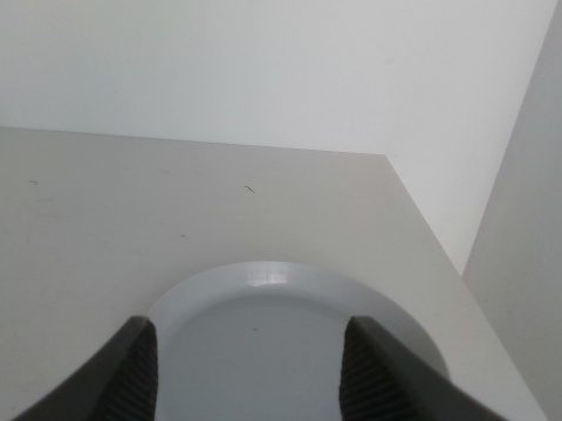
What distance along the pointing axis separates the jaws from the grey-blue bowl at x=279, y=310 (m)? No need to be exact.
0.22 meters more.
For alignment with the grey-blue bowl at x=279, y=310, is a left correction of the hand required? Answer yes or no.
No
